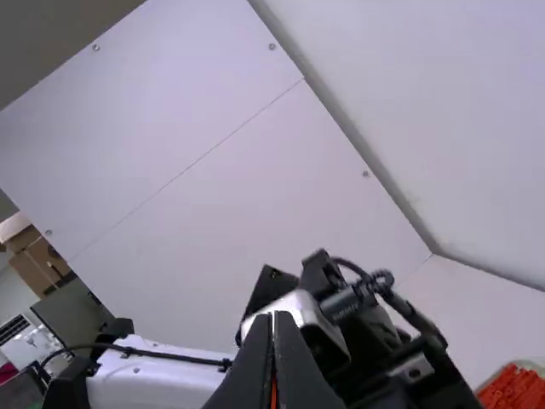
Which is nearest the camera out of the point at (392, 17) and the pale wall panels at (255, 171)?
point at (392, 17)
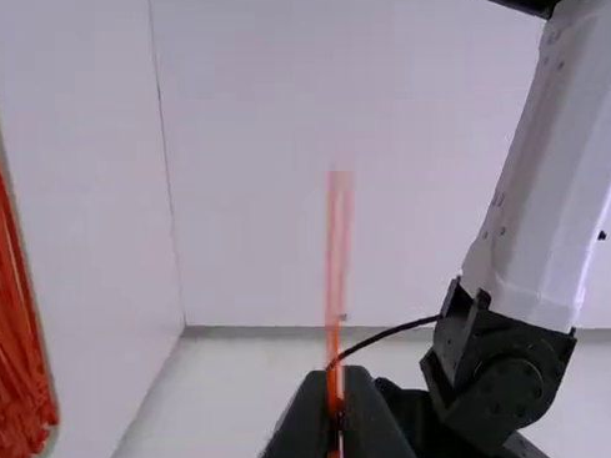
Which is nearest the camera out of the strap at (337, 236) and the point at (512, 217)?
point at (512, 217)
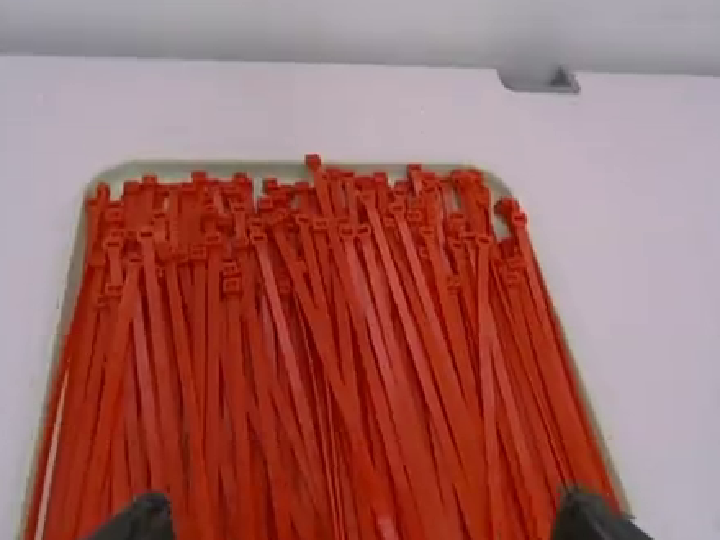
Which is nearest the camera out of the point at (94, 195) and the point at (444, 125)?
point at (94, 195)
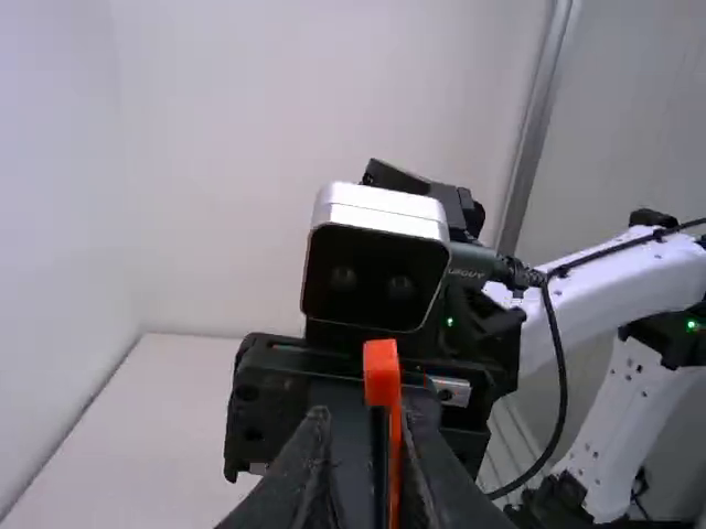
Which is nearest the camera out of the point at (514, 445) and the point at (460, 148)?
point at (514, 445)
